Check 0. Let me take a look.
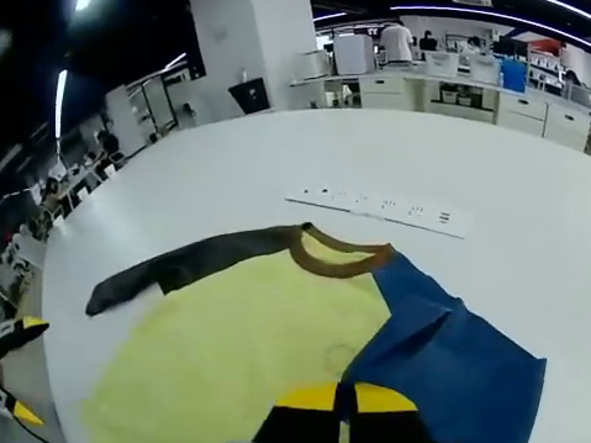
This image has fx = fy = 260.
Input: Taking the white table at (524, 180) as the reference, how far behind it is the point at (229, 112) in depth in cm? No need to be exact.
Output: around 262 centimeters
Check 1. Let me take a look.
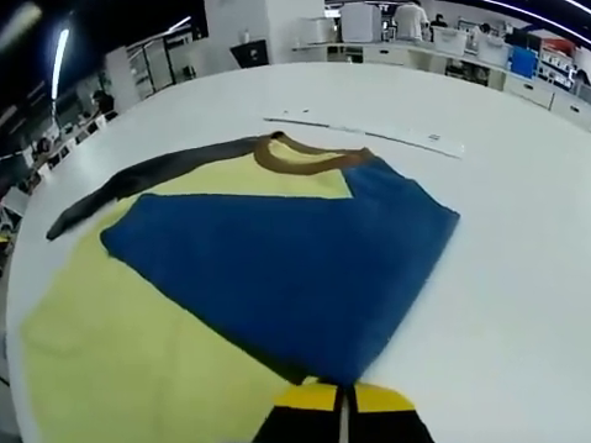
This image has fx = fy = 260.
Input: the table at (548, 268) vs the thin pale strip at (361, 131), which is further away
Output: the thin pale strip
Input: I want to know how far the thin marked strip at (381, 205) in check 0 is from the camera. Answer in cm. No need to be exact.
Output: around 38 centimeters
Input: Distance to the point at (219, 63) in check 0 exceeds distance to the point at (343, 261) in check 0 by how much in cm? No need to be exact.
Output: around 232 centimeters
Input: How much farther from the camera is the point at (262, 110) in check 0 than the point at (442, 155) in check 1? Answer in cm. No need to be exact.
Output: 230 centimeters
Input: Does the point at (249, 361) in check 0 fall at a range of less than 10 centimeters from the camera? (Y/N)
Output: N
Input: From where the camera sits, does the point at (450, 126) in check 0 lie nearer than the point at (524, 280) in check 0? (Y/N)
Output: N
